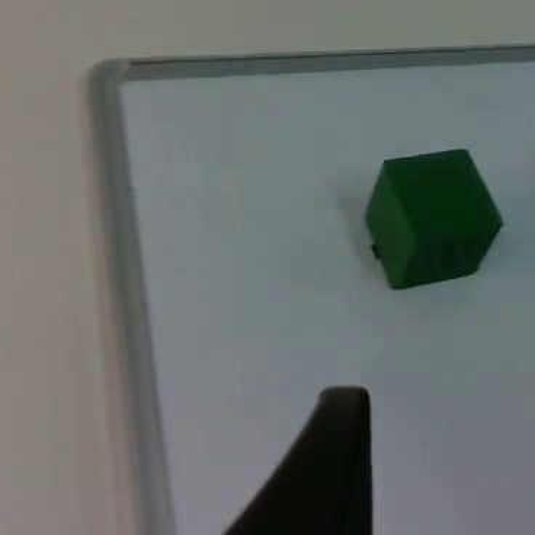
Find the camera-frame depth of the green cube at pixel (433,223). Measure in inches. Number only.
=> 16.9
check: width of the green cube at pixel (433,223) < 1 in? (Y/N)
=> N.
